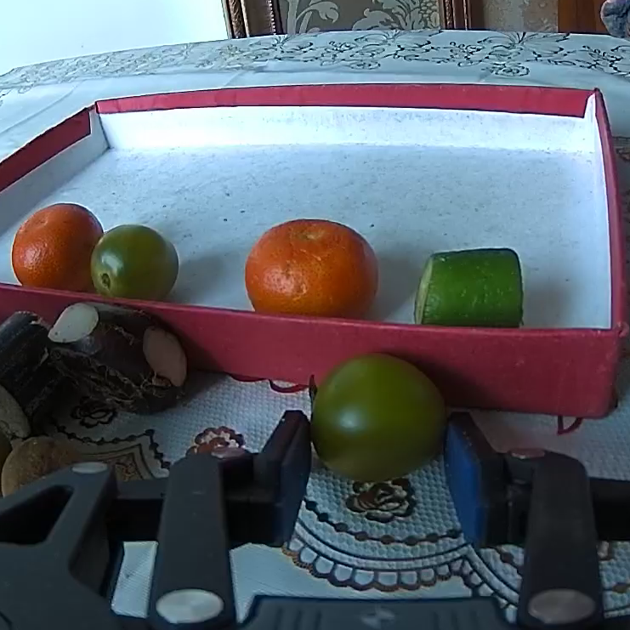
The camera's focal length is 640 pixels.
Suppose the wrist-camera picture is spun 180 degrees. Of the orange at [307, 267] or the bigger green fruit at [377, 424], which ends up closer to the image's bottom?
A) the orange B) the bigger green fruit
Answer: A) the orange
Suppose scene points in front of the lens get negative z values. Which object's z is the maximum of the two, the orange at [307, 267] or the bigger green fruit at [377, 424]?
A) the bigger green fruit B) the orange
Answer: A) the bigger green fruit
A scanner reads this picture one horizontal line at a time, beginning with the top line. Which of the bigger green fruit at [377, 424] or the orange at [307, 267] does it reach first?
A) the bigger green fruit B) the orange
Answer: B) the orange
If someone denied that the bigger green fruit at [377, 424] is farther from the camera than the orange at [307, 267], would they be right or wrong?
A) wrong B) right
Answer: B) right
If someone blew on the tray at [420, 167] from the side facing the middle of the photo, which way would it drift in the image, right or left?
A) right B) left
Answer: A) right
